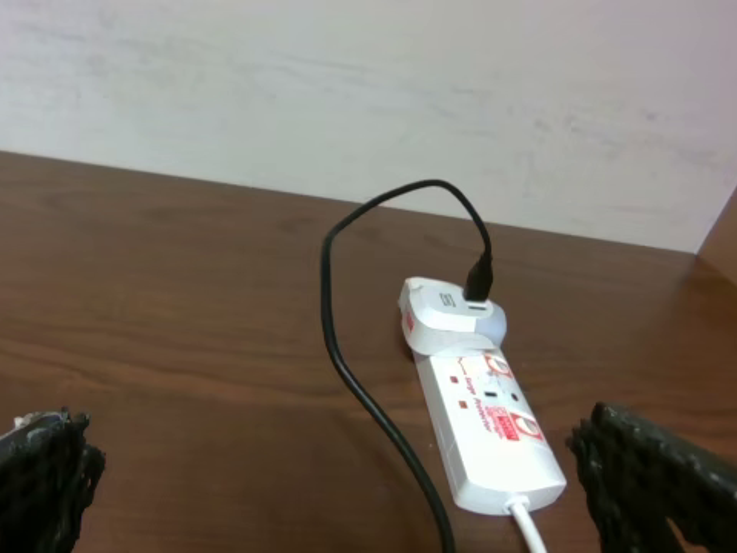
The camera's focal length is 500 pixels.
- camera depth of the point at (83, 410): 276 mm
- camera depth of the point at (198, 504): 246 mm
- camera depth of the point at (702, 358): 476 mm
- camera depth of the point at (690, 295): 583 mm
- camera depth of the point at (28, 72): 505 mm
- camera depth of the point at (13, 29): 482 mm
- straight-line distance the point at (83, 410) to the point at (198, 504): 93 mm
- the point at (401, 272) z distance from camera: 494 mm
